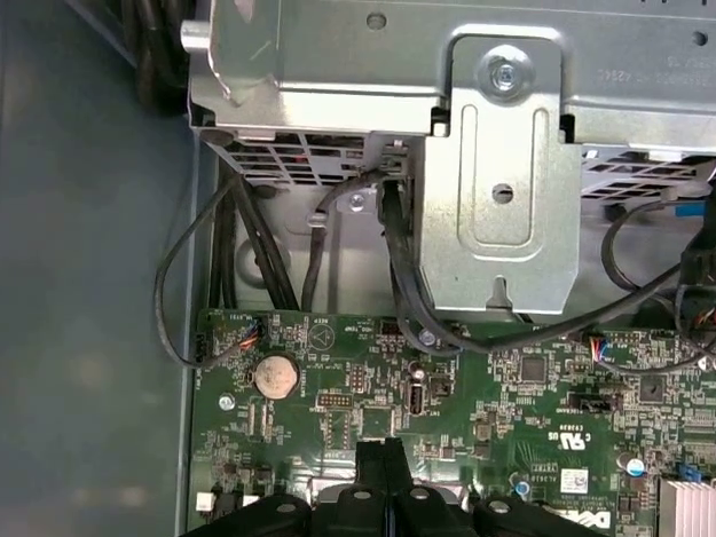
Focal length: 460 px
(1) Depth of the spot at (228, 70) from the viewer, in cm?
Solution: Approximately 8.9 centimetres
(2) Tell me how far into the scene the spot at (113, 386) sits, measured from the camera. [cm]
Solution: Approximately 14.9 centimetres
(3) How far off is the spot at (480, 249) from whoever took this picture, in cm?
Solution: Approximately 13.7 centimetres
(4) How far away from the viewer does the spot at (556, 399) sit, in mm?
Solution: Approximately 218 millimetres
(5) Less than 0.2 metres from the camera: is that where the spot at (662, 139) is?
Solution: Yes
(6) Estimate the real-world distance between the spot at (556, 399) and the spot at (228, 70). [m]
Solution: Approximately 0.204 metres
